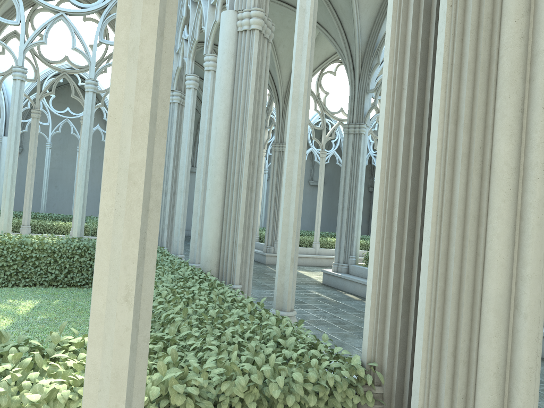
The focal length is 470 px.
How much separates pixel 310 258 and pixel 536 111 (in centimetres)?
1439

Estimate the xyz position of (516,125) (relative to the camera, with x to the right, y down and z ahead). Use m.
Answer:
(1.06, -0.34, 2.05)

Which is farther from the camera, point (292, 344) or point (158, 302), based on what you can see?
point (158, 302)

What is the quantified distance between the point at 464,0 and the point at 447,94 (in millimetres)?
444

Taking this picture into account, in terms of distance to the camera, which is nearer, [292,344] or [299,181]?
[292,344]

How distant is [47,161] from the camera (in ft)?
68.6

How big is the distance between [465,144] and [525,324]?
81cm

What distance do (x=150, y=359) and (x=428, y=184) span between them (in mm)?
1619

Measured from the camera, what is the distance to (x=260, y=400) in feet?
7.41

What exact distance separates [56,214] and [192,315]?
62.3 ft

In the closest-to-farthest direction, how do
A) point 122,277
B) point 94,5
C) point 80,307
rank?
1. point 122,277
2. point 80,307
3. point 94,5

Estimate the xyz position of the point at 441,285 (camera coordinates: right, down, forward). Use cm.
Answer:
(76, 37, 212)

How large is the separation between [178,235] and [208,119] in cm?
230

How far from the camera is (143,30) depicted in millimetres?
1561

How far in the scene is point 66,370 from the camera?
2122 millimetres

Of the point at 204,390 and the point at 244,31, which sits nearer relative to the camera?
the point at 204,390

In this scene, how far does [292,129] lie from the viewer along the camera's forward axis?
4.26m

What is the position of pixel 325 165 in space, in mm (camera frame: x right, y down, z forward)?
(3579, -2556, 31270)

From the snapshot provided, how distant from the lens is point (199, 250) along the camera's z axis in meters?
7.30

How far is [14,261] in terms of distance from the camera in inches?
315

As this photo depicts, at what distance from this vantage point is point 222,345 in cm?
262

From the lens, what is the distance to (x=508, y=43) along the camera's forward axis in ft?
6.79

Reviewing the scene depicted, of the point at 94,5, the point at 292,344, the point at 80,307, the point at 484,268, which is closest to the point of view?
the point at 484,268
